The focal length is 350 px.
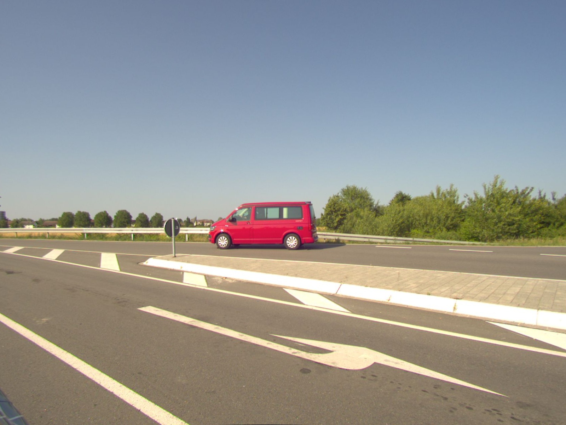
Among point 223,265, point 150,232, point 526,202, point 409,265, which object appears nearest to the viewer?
point 223,265

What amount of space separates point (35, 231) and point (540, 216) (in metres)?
42.0

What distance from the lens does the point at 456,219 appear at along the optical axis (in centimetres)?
3738

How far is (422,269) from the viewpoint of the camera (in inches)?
379

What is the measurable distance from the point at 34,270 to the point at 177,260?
13.7 ft

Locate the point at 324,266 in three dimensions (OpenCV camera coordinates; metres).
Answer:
(1.04, 1.35, 9.06)

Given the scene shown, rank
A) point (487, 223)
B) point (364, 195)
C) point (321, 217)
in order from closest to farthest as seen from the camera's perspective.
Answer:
point (321, 217)
point (487, 223)
point (364, 195)

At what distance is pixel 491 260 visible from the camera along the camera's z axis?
11.4m

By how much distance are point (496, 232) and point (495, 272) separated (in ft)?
78.5

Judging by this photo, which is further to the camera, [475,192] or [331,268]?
[475,192]

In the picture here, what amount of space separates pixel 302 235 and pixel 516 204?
93.5ft

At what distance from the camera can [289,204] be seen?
14.6 metres

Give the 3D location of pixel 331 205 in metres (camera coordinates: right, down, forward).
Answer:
(4.72, -0.66, 34.35)

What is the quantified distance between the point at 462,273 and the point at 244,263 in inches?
215

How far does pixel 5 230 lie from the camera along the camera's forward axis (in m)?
26.4

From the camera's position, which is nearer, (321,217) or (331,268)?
(331,268)

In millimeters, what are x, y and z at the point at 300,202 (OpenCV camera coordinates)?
(704, -391, 14663)

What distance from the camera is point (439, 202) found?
33.8m

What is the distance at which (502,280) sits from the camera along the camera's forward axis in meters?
7.10

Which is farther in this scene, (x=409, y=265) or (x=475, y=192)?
(x=475, y=192)

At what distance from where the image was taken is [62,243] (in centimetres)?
2072

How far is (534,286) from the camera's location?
6627 mm

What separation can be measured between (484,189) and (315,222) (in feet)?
77.4
